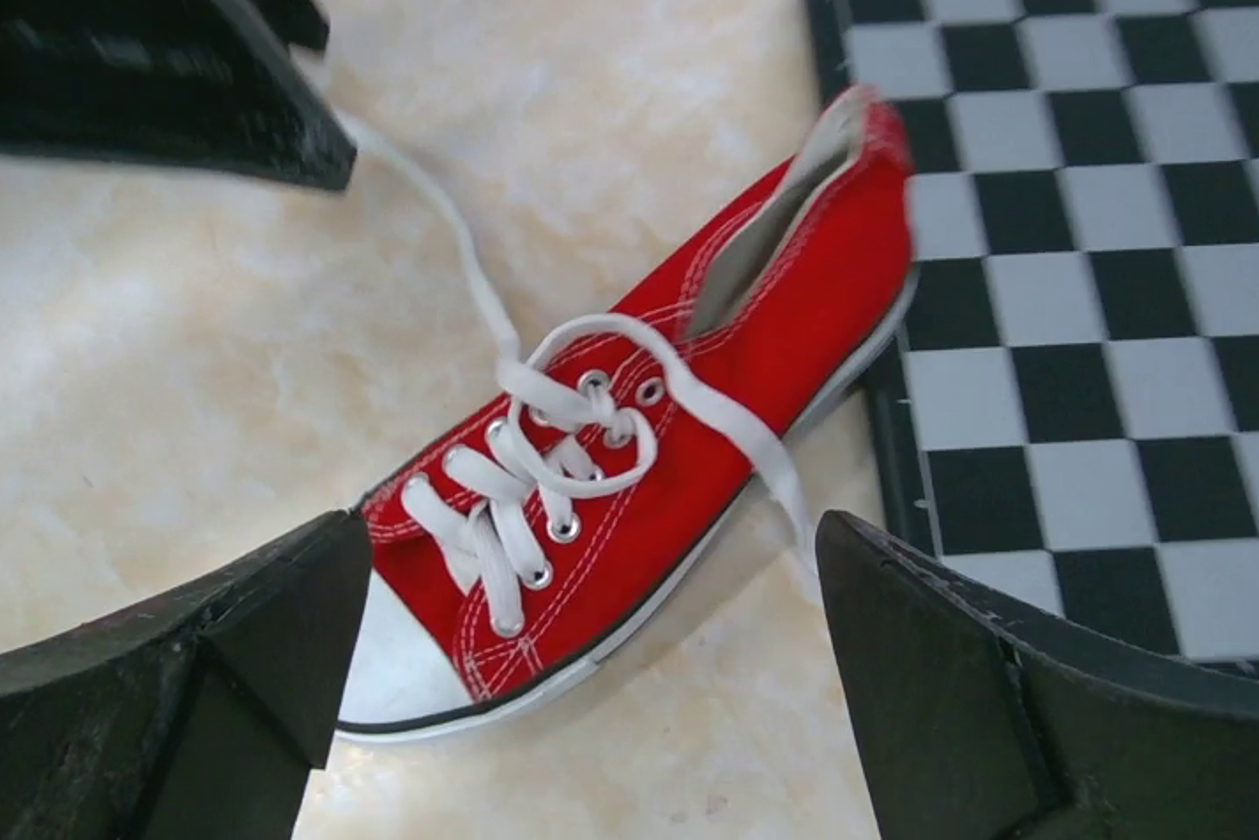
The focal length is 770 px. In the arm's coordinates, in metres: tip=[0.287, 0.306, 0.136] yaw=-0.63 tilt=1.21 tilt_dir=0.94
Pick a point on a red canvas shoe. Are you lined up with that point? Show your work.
Red canvas shoe: at (541, 522)
Where the gripper would land, going straight down: (592, 584)
Gap right in the picture ≈ -0.015 m
Gap up in the picture ≈ 0.017 m
Picture right, in the arm's axes = (cos(yaw), sin(yaw)) = (cos(-0.63), sin(-0.63)) = (0.808, -0.589)
Picture up, in the arm's axes = (-sin(yaw), cos(yaw)) = (0.589, 0.808)
Move = gap right * picture right + gap up * picture up = -0.015 * (0.808, -0.589) + 0.017 * (0.589, 0.808) = (-0.002, 0.023) m
New position = tip + move = (0.287, 0.306) + (-0.002, 0.023) = (0.285, 0.329) m
Length of the move = sqrt((-0.002)^2 + 0.023^2) = 0.023 m
Lined up (within 0.02 m)? 0.023 >= 0.02, so no
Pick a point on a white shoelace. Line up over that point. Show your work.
White shoelace: at (488, 543)
Where the gripper would land, going straight down: (592, 584)
Gap right in the picture ≈ -0.030 m
Gap up in the picture ≈ 0.011 m
Picture right, in the arm's axes = (cos(yaw), sin(yaw)) = (cos(-0.63), sin(-0.63)) = (0.808, -0.589)
Picture up, in the arm's axes = (-sin(yaw), cos(yaw)) = (0.589, 0.808)
Move = gap right * picture right + gap up * picture up = -0.030 * (0.808, -0.589) + 0.011 * (0.589, 0.808) = (-0.018, 0.027) m
New position = tip + move = (0.287, 0.306) + (-0.018, 0.027) = (0.269, 0.333) m
Length of the move = sqrt((-0.018)^2 + 0.027^2) = 0.032 m
Lined up before the move (within 0.02 m)? 0.032 >= 0.02, so no
